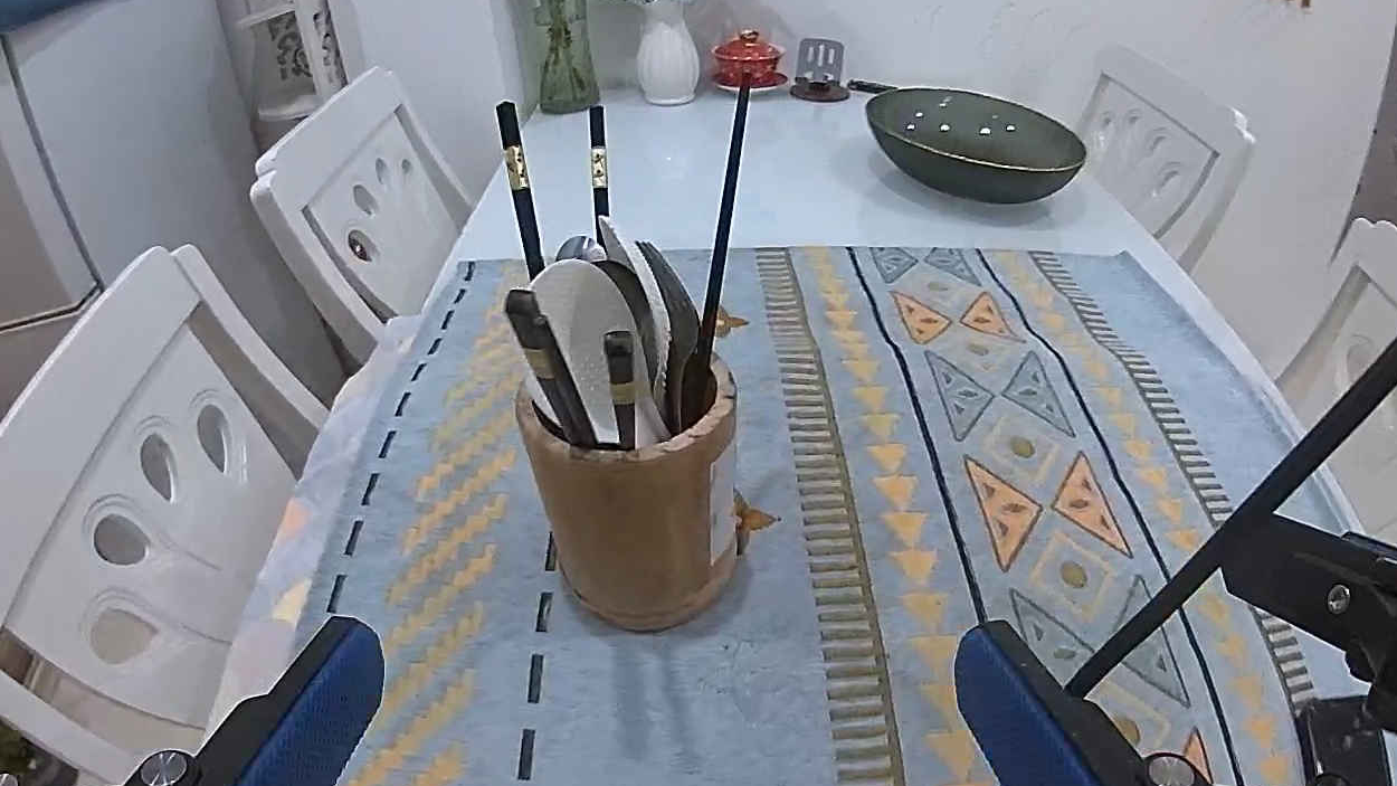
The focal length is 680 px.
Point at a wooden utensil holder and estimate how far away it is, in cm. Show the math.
Location: (643, 524)
Edge pixels: (547, 514), (733, 489)
Size in the image = sqrt((733 - 547)^2 + (514 - 489)^2) = 188 px
True size: about 8.3 cm
Depth = focal length * true size / size in the image = 680 * 8.3 / 188 = 30.0 cm
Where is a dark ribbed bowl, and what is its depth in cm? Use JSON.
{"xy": [1015, 141], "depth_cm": 71.6}
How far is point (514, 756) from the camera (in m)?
0.291
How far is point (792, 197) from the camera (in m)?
0.708
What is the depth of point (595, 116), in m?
0.301
